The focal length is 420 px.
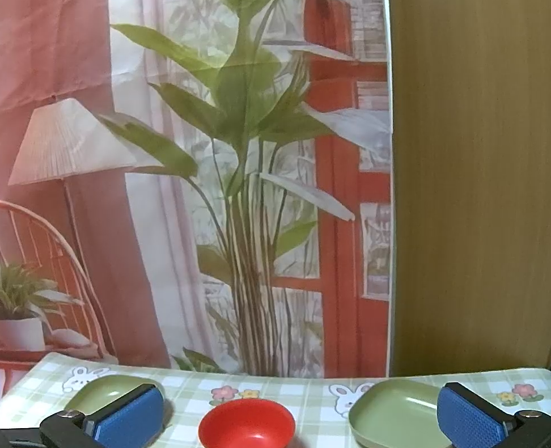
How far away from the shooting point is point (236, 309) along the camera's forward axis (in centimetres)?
67.6

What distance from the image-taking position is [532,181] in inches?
21.89

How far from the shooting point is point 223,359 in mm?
716

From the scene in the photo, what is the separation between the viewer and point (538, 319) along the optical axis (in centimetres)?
59.3

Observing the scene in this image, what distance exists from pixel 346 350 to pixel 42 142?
0.599 metres

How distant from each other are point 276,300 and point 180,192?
0.223 m

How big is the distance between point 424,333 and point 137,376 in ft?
1.624

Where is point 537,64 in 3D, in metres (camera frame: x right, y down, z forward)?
(0.380, -0.253, 0.514)

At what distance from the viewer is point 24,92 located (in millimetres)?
576

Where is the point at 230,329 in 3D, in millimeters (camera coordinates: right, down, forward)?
(-76, 175, 691)

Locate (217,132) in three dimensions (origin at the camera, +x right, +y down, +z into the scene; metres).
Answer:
(-0.082, -0.131, 0.590)

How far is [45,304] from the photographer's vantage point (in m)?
0.710

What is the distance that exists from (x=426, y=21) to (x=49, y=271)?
2.430 ft

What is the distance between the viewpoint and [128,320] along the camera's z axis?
71.4 centimetres

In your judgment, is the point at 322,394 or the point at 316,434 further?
the point at 322,394

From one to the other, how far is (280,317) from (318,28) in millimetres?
440

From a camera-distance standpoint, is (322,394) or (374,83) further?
(322,394)

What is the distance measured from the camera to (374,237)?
60.7 cm

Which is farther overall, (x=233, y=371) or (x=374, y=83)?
(x=233, y=371)

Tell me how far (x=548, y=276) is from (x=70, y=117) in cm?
78.8

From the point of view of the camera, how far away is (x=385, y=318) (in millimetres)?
633
